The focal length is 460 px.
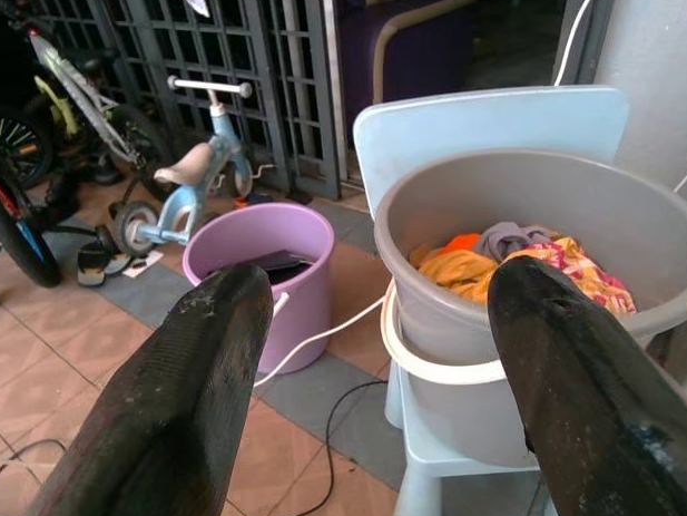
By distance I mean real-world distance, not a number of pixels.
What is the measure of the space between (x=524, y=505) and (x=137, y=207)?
129.7 centimetres

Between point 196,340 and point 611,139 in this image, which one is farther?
point 611,139

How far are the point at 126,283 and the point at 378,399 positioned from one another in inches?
33.58

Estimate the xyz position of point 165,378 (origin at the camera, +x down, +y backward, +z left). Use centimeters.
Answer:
(1.6, -6.2, 2.4)

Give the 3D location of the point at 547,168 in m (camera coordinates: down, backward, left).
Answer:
(-0.119, -0.598, -0.273)

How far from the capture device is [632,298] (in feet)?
1.767

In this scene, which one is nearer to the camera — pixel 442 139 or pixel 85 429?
pixel 85 429

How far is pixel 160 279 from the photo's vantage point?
137.5 centimetres

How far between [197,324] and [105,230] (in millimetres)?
1552

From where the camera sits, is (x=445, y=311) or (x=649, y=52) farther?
(x=649, y=52)

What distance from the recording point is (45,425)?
102.5 centimetres

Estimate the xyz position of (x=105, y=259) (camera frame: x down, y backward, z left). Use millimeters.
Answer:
(4, -1426, 750)

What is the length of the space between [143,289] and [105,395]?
140.2 cm

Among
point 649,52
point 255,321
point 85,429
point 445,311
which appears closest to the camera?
point 85,429

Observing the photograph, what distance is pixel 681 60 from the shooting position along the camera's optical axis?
0.885 m

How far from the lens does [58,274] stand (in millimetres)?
1352

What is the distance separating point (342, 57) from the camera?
1.493m

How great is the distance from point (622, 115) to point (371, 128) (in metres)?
0.353

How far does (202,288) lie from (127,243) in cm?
147.6

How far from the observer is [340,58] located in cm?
145.6

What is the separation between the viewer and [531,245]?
586 millimetres

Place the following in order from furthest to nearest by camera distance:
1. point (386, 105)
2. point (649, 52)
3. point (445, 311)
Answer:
point (649, 52), point (386, 105), point (445, 311)

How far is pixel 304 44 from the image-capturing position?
1.379 metres
